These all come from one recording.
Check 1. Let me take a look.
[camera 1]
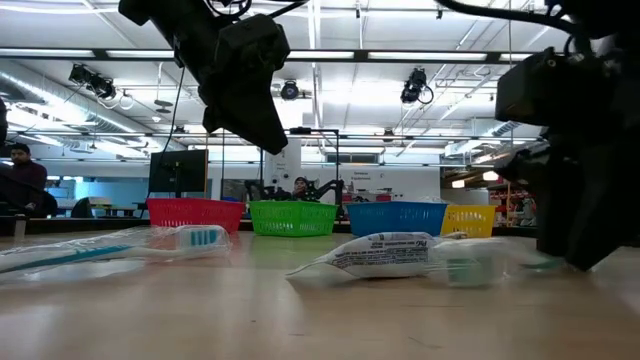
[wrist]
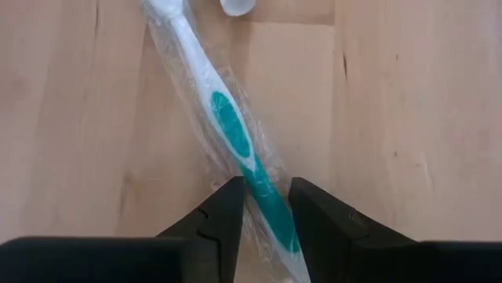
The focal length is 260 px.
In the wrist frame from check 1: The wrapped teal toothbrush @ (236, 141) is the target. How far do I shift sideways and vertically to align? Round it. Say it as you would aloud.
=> Two centimetres to the left / two centimetres up
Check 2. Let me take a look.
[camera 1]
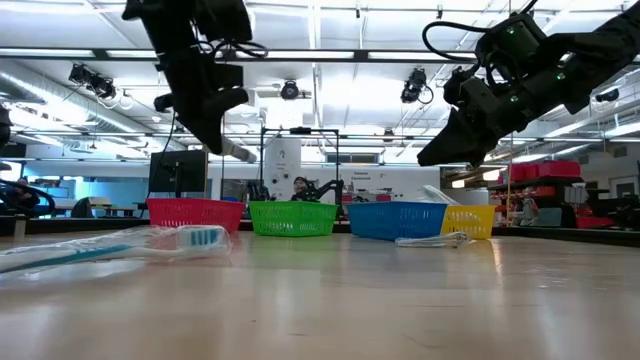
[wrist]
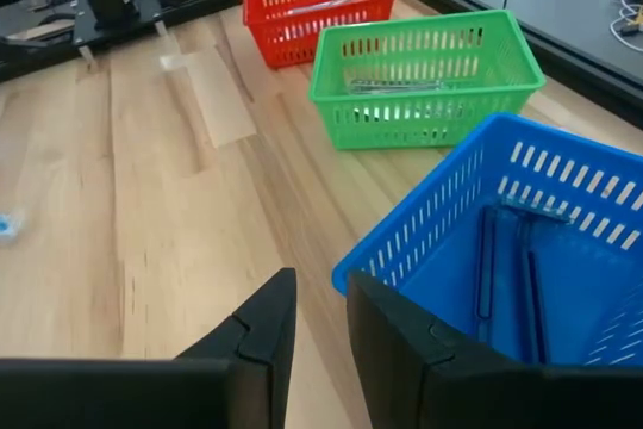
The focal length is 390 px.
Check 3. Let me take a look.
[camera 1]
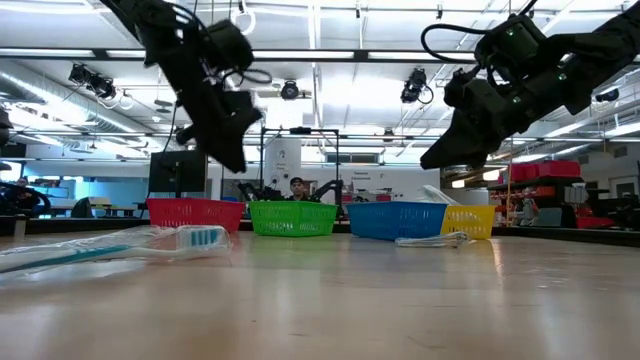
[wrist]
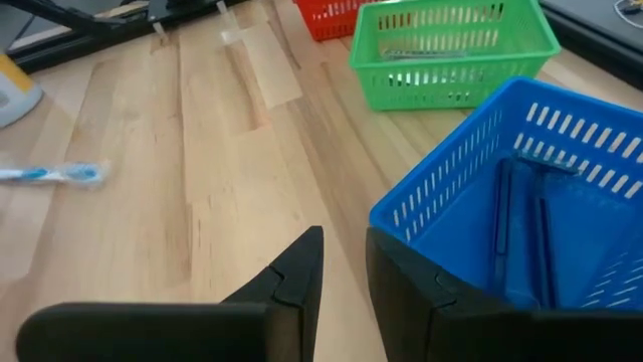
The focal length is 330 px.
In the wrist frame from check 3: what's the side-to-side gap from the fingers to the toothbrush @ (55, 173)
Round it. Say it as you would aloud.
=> Twenty-eight centimetres to the left
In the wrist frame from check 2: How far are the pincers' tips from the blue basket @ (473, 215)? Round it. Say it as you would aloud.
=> Seventeen centimetres
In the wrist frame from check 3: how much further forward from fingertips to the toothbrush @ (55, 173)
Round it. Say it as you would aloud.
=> Twenty-two centimetres
